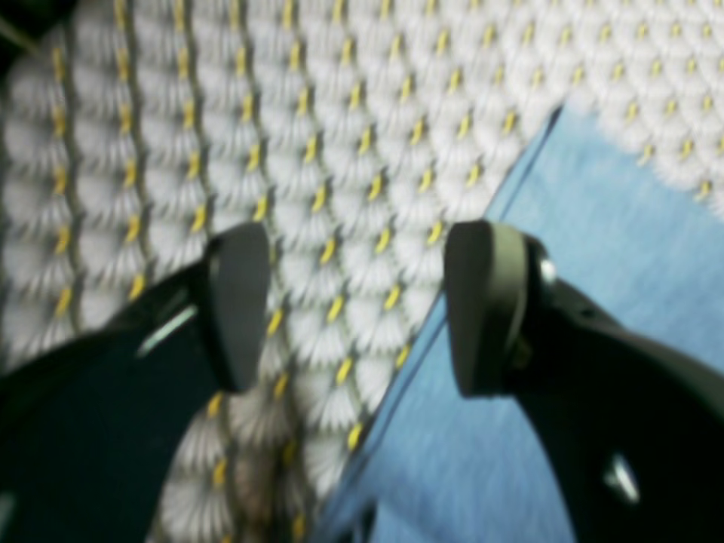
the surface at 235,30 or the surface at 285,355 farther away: the surface at 235,30
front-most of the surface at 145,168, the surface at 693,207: the surface at 145,168
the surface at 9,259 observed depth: 17.8 cm
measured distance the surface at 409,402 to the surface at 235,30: 21.2 cm
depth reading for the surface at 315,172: 20.7 cm
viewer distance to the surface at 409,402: 18.3 cm
